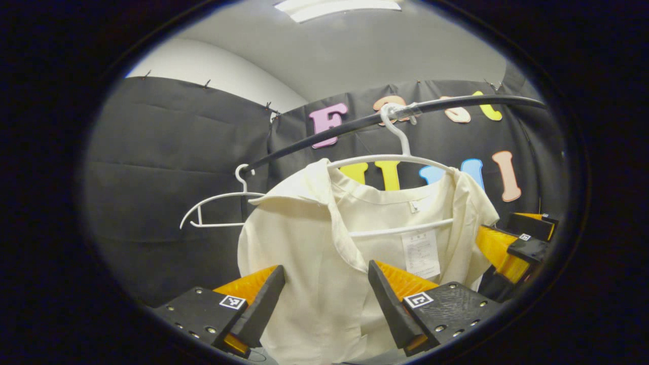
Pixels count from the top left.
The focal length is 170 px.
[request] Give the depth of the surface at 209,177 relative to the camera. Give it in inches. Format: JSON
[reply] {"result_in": 26.2}
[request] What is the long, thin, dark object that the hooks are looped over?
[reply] A clothes rail
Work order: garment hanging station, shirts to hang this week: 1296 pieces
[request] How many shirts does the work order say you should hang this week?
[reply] 1296 pieces
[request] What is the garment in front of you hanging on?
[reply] A white hanger
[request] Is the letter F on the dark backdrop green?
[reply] No, it's pink or purple
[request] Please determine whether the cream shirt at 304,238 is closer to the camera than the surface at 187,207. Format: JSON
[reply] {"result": true}
